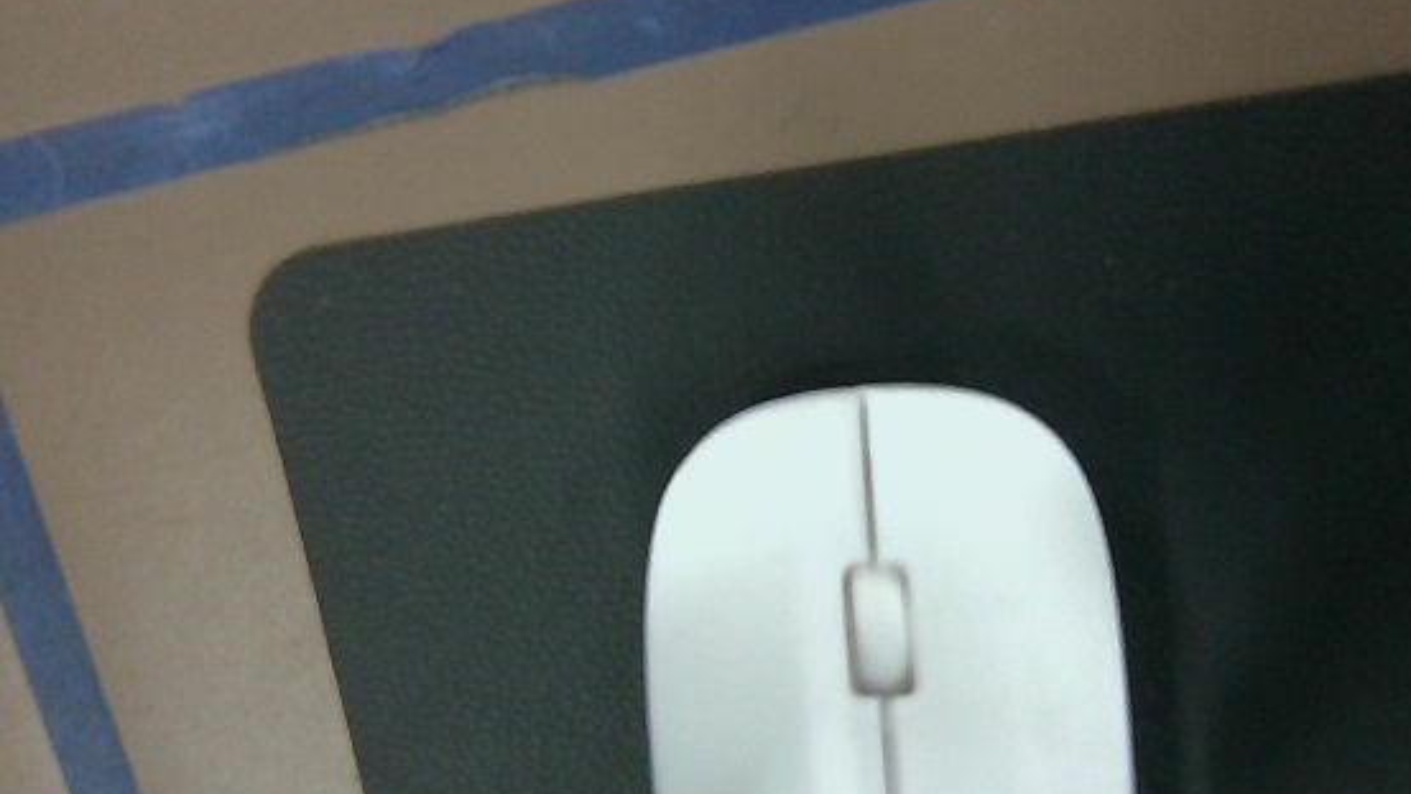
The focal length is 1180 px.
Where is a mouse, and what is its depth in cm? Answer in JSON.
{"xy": [894, 754], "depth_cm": 14.5}
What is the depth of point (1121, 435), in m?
0.154
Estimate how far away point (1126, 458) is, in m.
0.155
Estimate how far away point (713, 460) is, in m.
0.144
